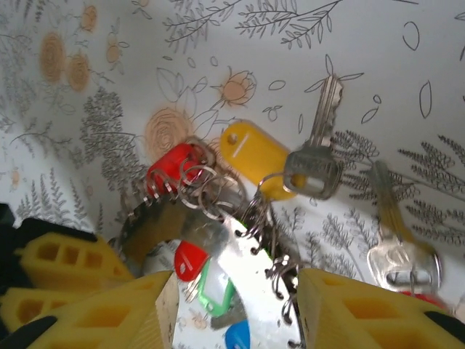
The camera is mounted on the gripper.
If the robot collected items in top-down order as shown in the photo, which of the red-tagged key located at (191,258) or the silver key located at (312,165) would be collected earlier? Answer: the silver key
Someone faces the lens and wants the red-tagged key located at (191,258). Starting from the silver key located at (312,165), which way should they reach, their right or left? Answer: right
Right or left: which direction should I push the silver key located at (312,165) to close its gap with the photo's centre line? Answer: left
